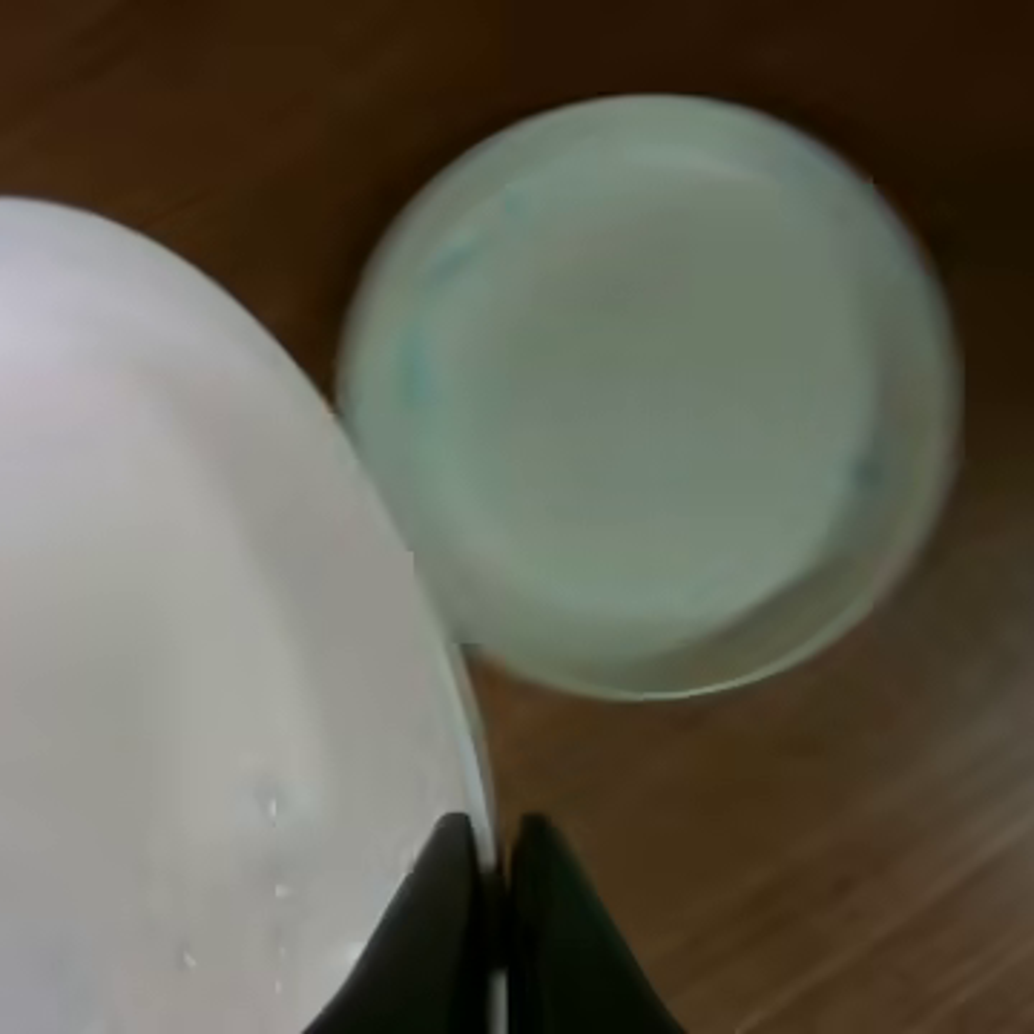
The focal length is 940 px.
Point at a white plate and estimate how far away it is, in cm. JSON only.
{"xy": [650, 389], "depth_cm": 30.7}
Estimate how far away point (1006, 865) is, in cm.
30.6
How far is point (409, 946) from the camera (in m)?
0.07
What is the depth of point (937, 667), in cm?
30.7
